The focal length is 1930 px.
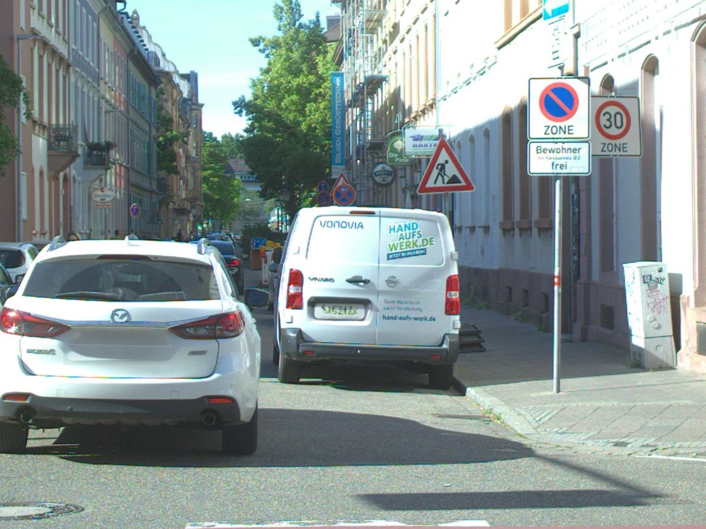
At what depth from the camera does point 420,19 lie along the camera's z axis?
193 ft

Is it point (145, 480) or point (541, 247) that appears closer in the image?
point (145, 480)

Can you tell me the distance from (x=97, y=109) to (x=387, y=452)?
65185mm

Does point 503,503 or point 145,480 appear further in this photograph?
point 145,480

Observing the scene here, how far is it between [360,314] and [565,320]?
1064cm

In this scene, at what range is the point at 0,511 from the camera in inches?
413

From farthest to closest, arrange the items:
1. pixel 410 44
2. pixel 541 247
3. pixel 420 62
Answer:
1. pixel 410 44
2. pixel 420 62
3. pixel 541 247

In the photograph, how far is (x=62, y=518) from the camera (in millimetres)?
10149

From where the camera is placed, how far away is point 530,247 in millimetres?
34428

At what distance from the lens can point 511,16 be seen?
36877 millimetres

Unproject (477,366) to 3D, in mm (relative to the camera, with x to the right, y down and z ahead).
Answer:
(1430, 1161, 22123)

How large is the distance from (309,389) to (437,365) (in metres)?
1.60

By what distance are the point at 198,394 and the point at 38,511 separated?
6.09 feet

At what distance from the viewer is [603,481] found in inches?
466

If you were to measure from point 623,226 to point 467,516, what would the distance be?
15811 millimetres

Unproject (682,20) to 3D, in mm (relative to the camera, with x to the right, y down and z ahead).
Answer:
(3515, -2589, 20616)

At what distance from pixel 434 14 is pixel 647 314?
30.6 meters

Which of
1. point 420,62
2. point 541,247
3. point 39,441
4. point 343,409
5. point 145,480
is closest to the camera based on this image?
point 145,480

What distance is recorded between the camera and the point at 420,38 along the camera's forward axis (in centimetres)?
5868

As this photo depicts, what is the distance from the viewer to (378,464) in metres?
12.7

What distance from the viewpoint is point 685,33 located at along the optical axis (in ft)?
69.0

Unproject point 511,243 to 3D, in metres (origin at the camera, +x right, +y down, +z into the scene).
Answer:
(3.05, -0.41, 37.18)
